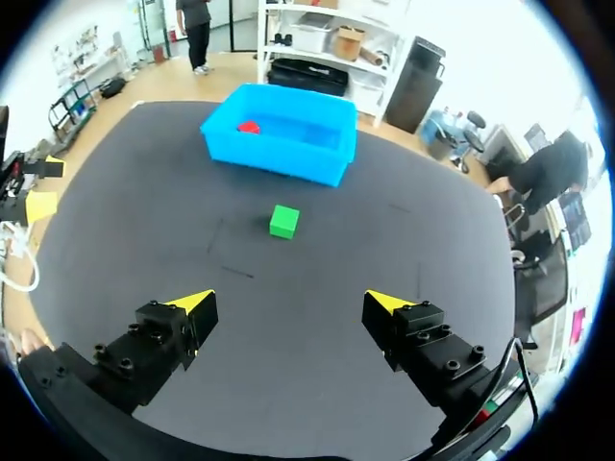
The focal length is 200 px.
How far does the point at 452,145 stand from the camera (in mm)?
1366

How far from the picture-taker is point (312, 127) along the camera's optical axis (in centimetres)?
37.7

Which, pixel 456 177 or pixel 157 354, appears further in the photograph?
pixel 456 177

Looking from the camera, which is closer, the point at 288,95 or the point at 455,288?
the point at 455,288

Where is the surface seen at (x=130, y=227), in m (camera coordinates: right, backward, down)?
(-0.265, -0.243, 0.005)

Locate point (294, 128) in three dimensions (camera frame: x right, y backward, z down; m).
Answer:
(-0.005, -0.370, -0.189)

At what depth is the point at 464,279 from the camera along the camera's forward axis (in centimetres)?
26.5

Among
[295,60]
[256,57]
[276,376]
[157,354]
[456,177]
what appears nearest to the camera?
[157,354]

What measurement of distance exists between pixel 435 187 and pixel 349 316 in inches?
12.67

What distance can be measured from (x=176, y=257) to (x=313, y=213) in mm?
202

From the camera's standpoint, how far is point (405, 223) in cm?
30.1

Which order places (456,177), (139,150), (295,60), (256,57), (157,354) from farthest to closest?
(256,57), (295,60), (456,177), (139,150), (157,354)

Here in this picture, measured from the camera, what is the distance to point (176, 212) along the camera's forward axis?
0.875 ft

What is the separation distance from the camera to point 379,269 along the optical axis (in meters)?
0.261

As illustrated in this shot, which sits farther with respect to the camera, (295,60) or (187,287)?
(295,60)

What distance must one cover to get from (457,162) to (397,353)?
237.7cm

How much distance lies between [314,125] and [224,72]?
8.470 feet

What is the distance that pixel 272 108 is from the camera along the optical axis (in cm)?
36.2

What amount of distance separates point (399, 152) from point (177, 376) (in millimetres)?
552

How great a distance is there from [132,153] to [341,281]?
0.477 metres

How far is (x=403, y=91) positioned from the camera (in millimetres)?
1338

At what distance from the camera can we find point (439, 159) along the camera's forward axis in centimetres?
156.8

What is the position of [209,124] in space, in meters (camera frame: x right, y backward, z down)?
(-0.133, -0.264, -0.153)
